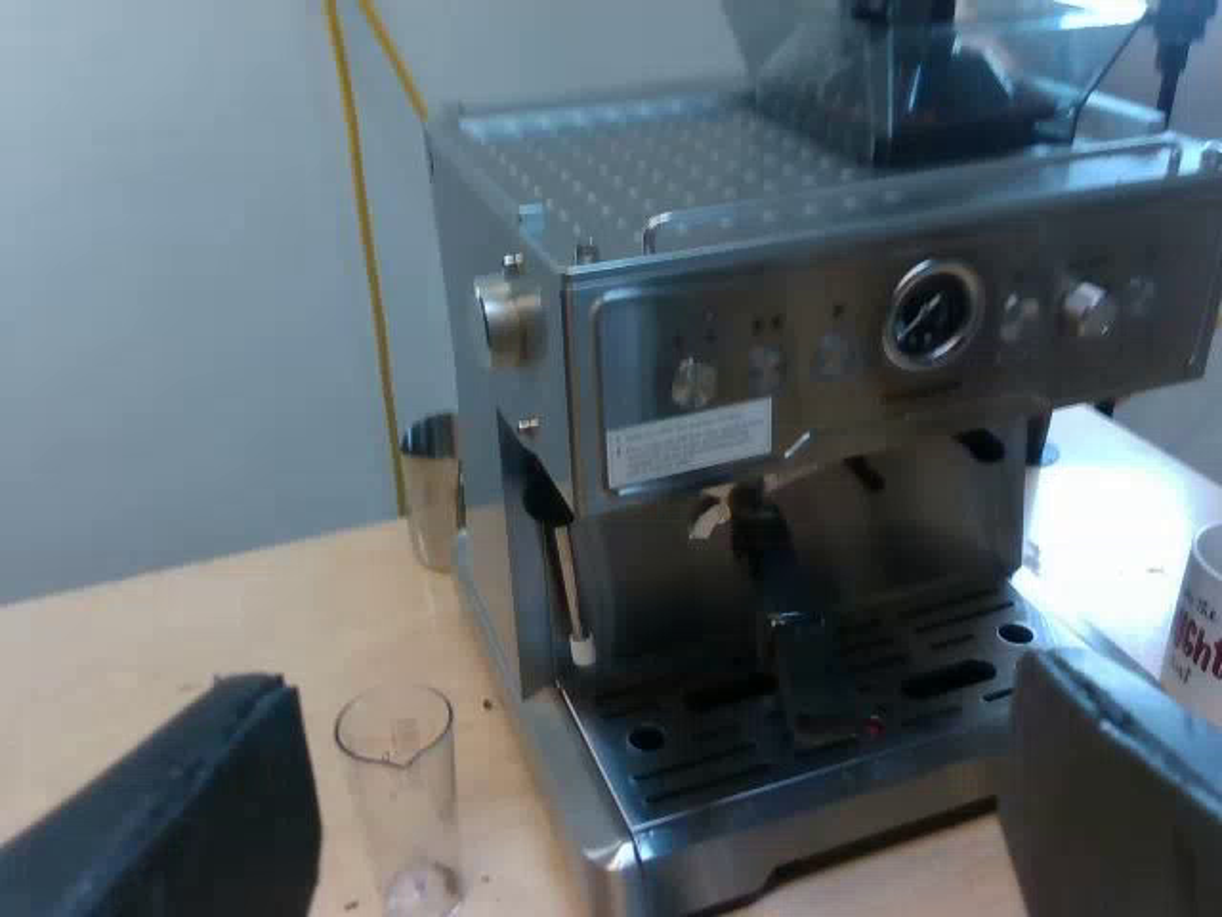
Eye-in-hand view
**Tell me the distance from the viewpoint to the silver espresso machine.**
445 mm

